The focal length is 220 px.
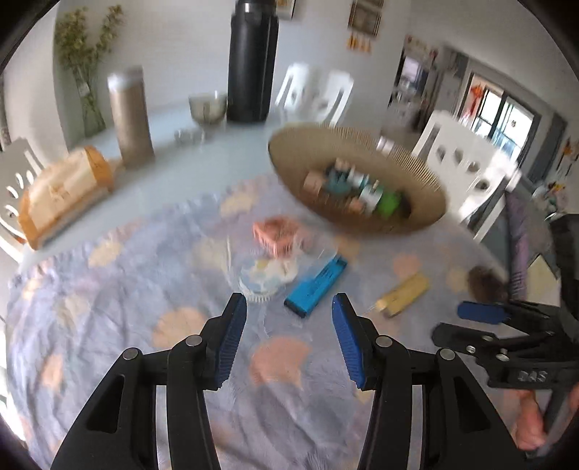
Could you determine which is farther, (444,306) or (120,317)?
(444,306)

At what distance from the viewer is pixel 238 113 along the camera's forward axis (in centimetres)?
49.8

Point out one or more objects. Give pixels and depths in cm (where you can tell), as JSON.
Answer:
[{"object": "golden bowl", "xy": [416, 181], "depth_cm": 31.9}, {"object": "patterned cloth", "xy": [109, 344], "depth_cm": 14.3}, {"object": "pink box", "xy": [277, 233], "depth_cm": 22.9}, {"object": "blue box", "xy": [317, 282], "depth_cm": 21.2}, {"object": "clear cup", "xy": [311, 250]}, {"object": "black thermos", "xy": [252, 62], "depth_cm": 38.9}]

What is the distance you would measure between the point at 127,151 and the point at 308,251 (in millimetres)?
375

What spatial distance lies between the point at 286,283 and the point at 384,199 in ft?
0.64

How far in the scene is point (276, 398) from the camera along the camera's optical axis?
145 mm

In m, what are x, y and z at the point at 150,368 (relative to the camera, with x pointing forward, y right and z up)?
(0.062, -0.051, -0.048)

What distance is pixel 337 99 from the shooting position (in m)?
0.63

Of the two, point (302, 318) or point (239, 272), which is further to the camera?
point (239, 272)

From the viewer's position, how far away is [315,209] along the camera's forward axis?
23.8 cm

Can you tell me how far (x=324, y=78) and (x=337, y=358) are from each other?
2.736ft

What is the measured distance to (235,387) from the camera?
147 millimetres

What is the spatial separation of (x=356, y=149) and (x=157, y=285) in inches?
14.97

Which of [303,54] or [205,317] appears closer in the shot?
[205,317]

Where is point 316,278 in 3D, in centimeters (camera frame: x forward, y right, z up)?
(21.5, 2.9, -3.6)

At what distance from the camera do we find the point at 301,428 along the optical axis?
12.8 centimetres

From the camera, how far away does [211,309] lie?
191 mm

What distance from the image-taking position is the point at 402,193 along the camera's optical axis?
287mm
